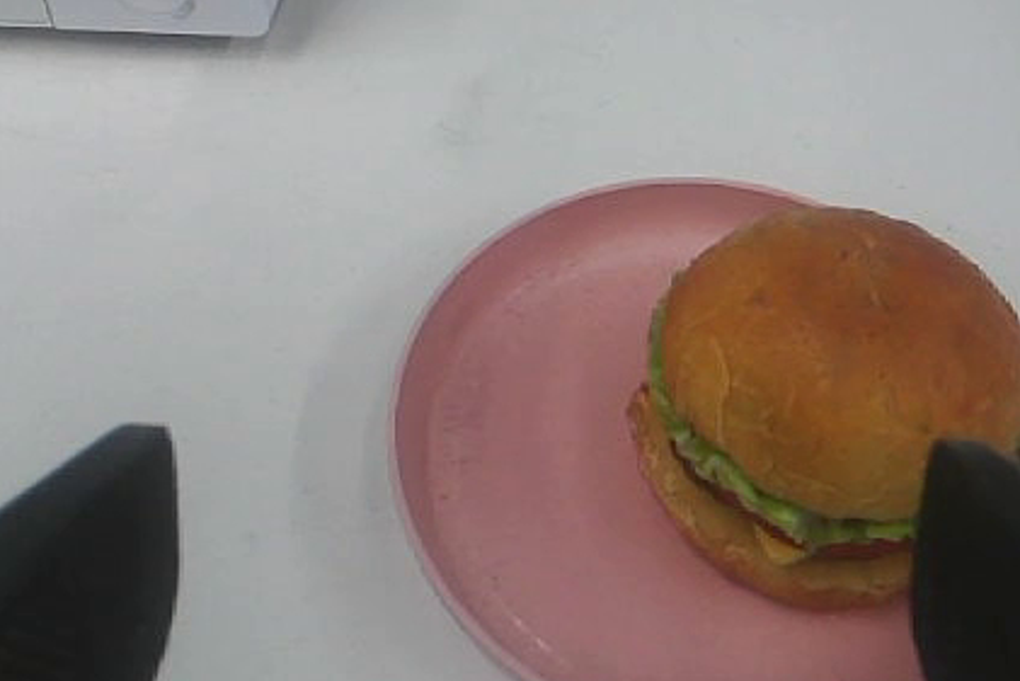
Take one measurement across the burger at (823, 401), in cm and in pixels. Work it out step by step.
Physical size ≈ 11.4 cm
Endpoints: (689, 538), (964, 258)
Apparent size = √((964 - 689)² + (538 - 258)²) = 392 px
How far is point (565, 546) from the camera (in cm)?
37.4
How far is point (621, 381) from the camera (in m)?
0.416
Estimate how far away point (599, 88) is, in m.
0.532
